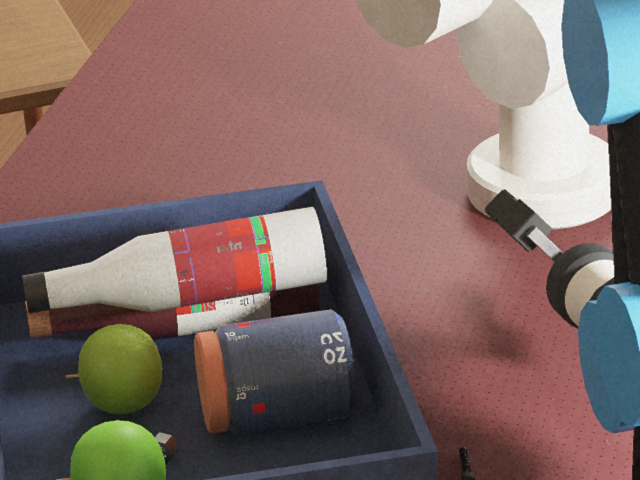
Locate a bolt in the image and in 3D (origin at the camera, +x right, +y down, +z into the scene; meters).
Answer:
[465,465], at (0.105, 0.163, 1.540)

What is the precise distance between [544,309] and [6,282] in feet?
1.458

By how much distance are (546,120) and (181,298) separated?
0.382 meters

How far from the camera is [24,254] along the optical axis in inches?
68.95

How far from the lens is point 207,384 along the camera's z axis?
1545 mm

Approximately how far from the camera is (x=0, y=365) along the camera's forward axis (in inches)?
66.53

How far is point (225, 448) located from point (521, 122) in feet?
1.416

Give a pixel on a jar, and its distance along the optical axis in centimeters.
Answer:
(275, 372), 154.8 centimeters

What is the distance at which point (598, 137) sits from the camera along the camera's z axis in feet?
6.522

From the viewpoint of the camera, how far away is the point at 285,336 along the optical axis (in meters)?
1.560

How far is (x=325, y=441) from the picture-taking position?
5.184 feet

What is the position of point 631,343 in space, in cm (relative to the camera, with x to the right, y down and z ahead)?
(19.1, 6.3, 130.2)

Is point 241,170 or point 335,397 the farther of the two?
point 241,170

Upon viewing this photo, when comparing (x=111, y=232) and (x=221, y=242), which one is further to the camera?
(x=111, y=232)

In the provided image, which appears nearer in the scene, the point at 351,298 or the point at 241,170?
the point at 351,298

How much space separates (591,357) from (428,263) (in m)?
0.385

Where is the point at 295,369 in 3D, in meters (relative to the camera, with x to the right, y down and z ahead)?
(-0.018, 0.094, 1.550)

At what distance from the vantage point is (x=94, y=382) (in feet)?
5.208

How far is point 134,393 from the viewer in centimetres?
158.9
